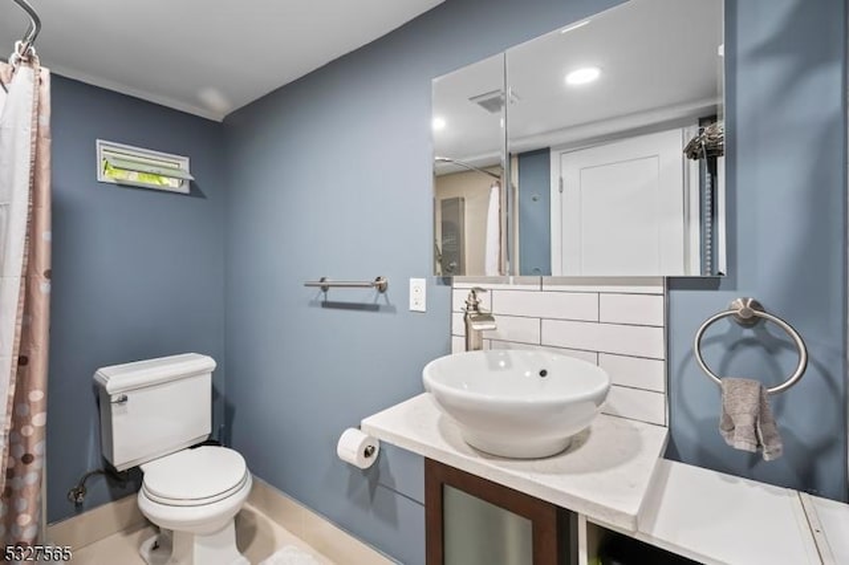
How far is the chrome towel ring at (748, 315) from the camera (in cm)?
93.3
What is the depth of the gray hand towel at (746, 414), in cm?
84.2
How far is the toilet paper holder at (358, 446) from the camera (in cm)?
152.7
